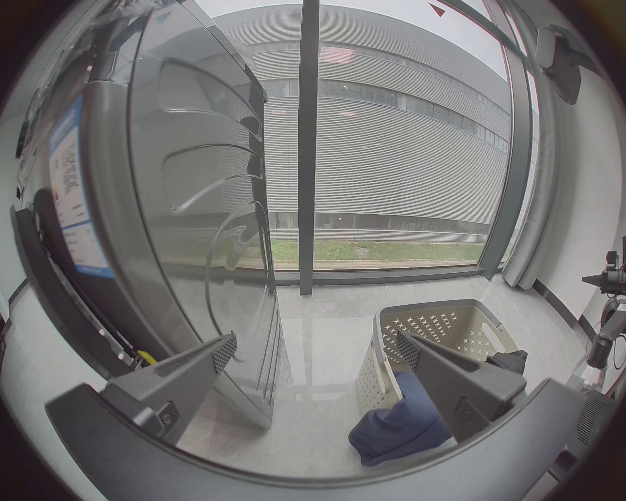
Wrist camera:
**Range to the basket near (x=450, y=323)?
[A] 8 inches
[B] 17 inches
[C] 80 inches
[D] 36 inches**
[B]

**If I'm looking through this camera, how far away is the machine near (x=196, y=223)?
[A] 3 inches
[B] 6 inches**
[B]

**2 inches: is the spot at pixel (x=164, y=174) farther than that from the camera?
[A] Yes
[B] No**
[A]

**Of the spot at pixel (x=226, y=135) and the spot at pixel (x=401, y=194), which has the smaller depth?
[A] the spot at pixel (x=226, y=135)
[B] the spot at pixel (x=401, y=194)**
[A]

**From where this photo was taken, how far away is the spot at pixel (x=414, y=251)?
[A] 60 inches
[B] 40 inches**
[B]

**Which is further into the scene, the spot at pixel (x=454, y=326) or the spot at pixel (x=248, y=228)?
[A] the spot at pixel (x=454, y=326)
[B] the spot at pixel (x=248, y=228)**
[A]

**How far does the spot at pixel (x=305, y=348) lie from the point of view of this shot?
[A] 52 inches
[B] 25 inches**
[B]

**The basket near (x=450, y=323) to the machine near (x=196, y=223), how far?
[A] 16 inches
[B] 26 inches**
[B]

